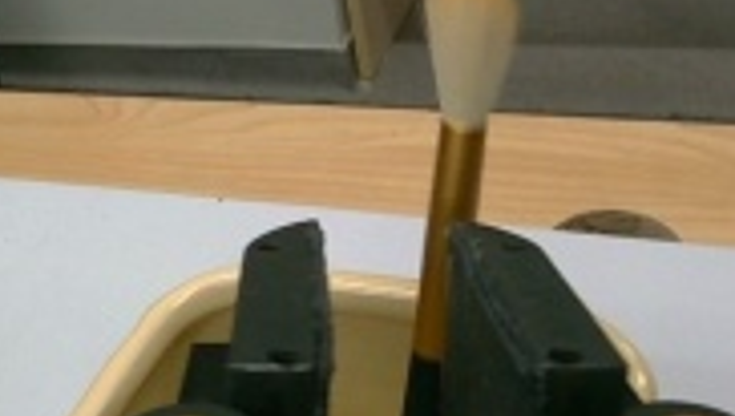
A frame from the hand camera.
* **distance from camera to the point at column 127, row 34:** 159.6 cm
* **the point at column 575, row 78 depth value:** 147.9 cm
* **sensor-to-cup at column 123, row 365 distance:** 13.6 cm
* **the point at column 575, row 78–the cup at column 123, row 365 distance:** 141.6 cm
